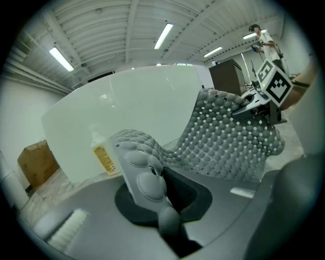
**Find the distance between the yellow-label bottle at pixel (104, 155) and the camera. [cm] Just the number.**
34.3

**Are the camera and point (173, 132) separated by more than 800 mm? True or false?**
False

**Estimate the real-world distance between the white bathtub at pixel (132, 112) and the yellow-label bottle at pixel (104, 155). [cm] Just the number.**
29.2

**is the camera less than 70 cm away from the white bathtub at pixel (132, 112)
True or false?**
True

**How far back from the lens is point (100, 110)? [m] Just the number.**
0.364

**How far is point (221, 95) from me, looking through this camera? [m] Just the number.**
0.193

